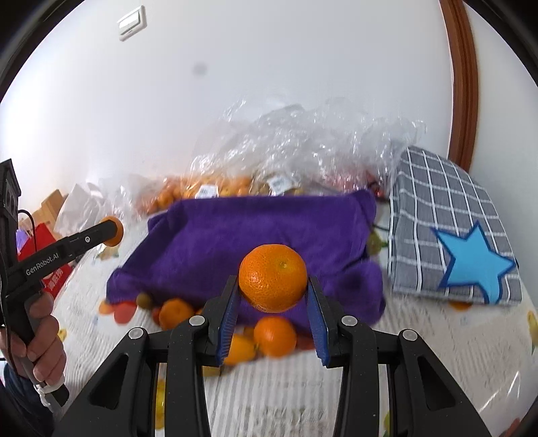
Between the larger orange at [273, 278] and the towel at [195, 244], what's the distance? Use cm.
The distance is about 24.8 centimetres.
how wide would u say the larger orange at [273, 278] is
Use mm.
I'd say 37 millimetres.
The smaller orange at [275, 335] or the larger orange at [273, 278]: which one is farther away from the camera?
That's the smaller orange.
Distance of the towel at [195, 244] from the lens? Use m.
That's 0.320 metres.
